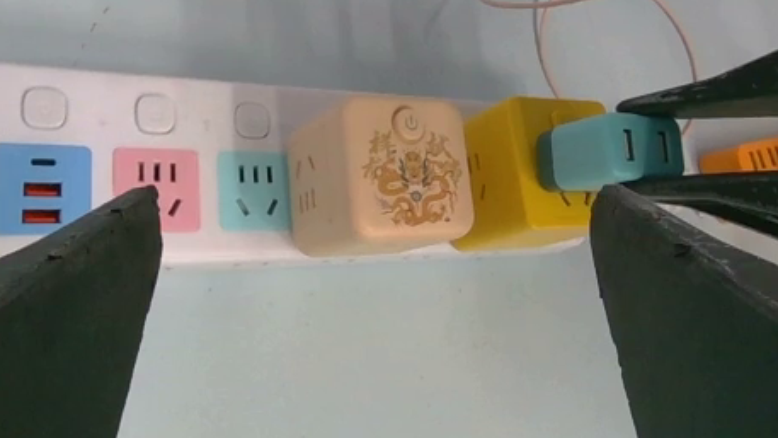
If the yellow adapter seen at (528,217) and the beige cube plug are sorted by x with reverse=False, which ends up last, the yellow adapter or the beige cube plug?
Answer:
The yellow adapter.
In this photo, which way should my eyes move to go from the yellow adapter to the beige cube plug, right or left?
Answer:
Left.
